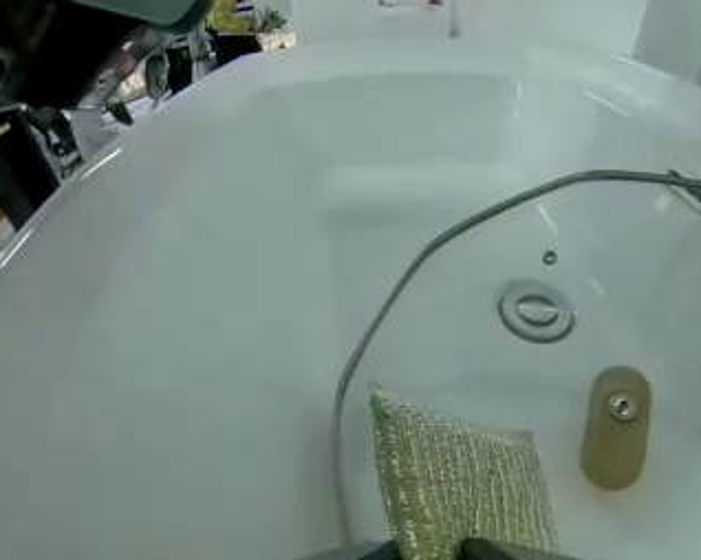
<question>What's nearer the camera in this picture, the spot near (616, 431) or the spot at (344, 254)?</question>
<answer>the spot near (616, 431)</answer>
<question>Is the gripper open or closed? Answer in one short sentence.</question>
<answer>The gripper is closed on a shiny, ridged pad.</answer>
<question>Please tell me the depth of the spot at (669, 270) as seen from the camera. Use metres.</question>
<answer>0.178m</answer>
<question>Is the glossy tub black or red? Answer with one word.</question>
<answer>White</answer>
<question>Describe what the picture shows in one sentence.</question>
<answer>A gripper holds a shiny, ridged pad inside a glossy white tub, with a thin grey hose curving across it, a round metal fitting, and a tan oval piece with a metal center.</answer>
